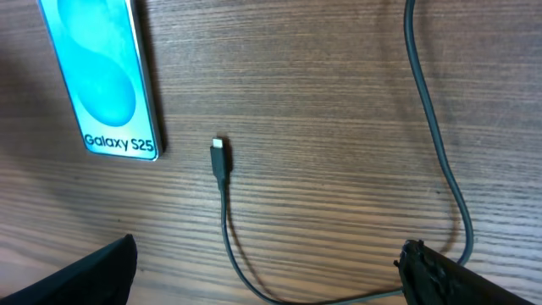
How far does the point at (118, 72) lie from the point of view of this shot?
Somewhere near 7 inches.
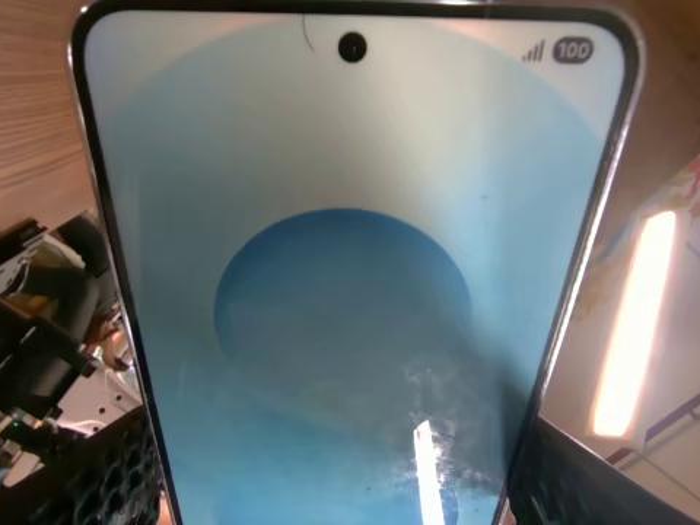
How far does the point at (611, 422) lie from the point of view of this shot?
Somewhere near 89 inches.
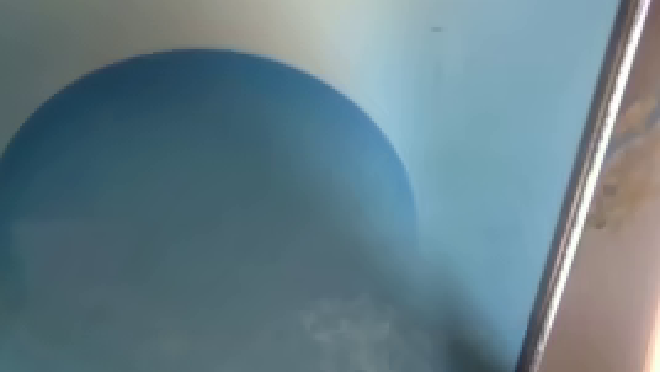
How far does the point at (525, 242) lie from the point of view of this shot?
Somewhere near 3 inches.
